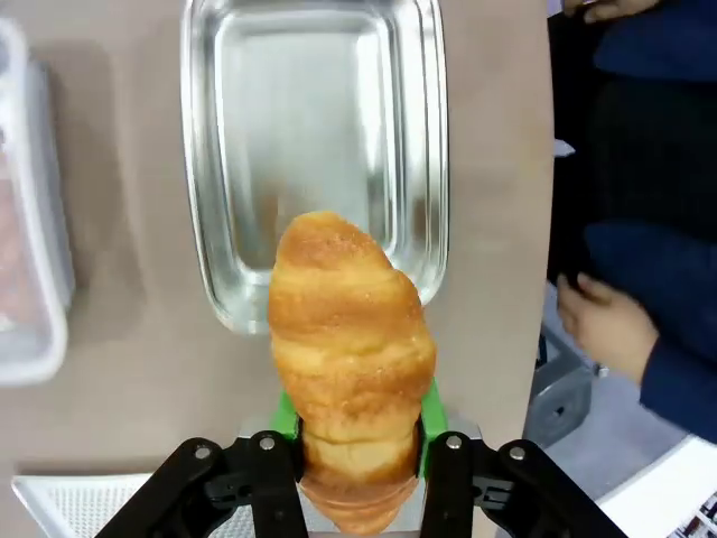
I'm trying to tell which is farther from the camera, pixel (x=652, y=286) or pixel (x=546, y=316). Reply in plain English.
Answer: Pixel (x=546, y=316) is further.
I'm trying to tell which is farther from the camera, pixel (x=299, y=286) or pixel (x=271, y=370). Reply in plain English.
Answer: Pixel (x=271, y=370) is further.
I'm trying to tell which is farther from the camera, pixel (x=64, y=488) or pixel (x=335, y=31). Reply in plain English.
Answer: Pixel (x=64, y=488) is further.
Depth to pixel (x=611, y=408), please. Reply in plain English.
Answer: Somewhere near 1827 millimeters.
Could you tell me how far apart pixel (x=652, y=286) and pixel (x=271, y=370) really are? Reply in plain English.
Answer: approx 356 millimeters
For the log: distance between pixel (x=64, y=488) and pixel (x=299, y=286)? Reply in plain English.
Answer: Approximately 333 millimeters.
